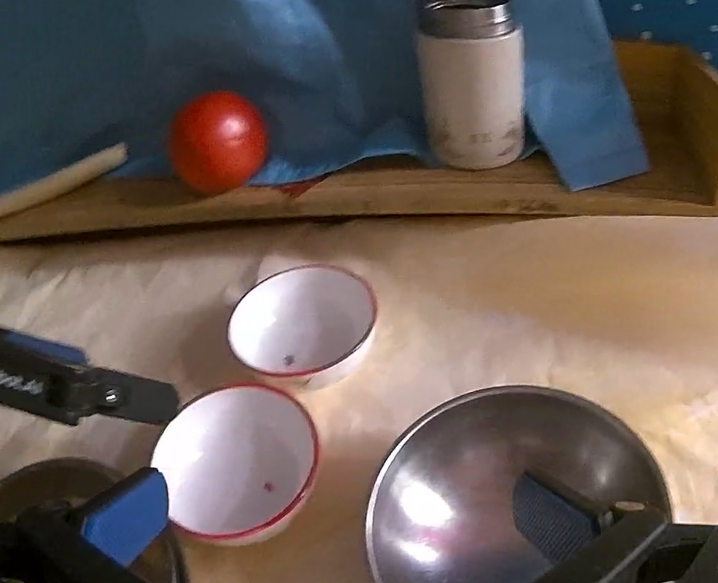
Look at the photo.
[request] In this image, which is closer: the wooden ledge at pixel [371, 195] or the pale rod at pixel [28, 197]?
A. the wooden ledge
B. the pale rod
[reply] A
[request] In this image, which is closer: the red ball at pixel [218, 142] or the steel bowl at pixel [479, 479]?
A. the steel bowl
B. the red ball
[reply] A
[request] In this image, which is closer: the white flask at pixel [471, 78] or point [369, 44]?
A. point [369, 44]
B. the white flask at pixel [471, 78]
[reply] B
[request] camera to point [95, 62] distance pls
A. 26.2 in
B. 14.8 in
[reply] B
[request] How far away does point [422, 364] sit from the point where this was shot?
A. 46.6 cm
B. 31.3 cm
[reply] B
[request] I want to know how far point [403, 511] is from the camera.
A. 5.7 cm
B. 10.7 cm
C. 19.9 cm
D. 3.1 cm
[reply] C
